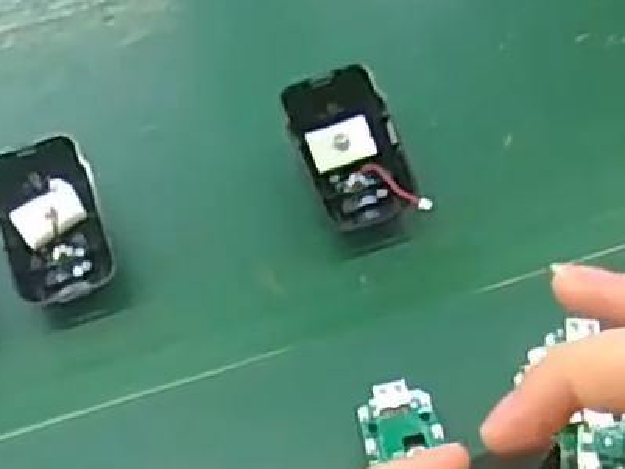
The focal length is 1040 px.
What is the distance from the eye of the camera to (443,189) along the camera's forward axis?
1.556 feet

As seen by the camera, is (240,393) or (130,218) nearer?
(240,393)

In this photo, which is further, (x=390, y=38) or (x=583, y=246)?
(x=390, y=38)

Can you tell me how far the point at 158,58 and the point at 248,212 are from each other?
3.97 inches

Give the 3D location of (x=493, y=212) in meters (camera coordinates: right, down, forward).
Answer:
(0.081, -0.010, 0.464)

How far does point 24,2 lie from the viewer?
547mm

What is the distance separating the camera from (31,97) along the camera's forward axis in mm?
512

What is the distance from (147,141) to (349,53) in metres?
0.11

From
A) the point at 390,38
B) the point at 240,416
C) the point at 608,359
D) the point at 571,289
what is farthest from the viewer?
the point at 390,38

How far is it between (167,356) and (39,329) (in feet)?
0.19

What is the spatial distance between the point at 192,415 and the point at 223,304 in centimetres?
5.2

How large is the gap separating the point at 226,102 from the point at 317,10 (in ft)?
0.23

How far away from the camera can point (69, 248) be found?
452 millimetres

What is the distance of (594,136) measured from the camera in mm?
487

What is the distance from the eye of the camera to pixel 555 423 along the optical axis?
22.0cm

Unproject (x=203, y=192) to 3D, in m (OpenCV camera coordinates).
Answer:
(-0.050, -0.019, 0.482)

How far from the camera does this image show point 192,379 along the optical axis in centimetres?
43.3

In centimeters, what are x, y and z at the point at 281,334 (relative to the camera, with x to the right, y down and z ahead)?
(-1.3, 4.2, 44.1)

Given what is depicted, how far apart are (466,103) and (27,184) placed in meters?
0.21

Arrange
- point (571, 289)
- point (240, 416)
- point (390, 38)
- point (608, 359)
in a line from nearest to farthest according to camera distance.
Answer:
1. point (608, 359)
2. point (571, 289)
3. point (240, 416)
4. point (390, 38)

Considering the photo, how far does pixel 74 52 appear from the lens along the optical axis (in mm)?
527

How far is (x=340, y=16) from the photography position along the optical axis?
52.8 cm

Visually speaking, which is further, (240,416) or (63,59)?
(63,59)
